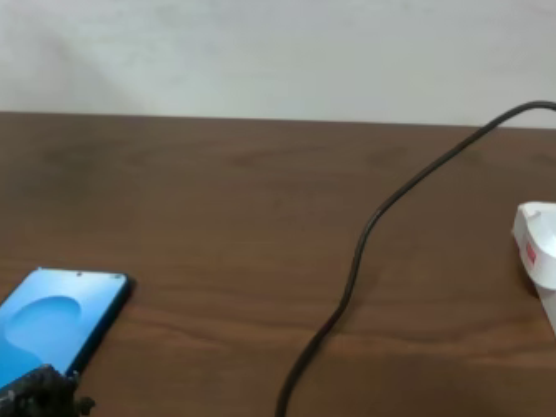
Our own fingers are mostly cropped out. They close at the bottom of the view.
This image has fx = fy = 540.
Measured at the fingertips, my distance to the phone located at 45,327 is 29.2cm.
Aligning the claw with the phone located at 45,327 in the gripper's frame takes 17.1cm to the left and 13.2cm down.
